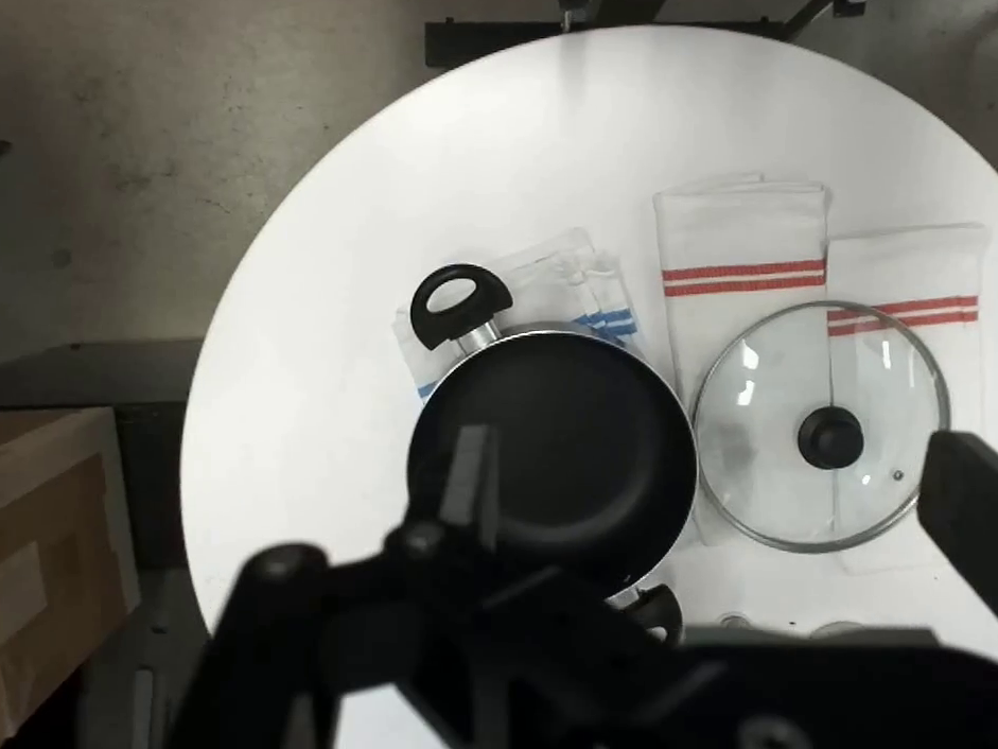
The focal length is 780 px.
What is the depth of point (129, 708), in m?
1.176
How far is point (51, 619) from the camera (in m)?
0.967
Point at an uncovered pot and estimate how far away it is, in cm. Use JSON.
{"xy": [570, 442], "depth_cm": 75.3}
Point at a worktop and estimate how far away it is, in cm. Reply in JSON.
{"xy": [336, 305], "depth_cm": 74.2}
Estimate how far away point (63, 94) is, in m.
1.446
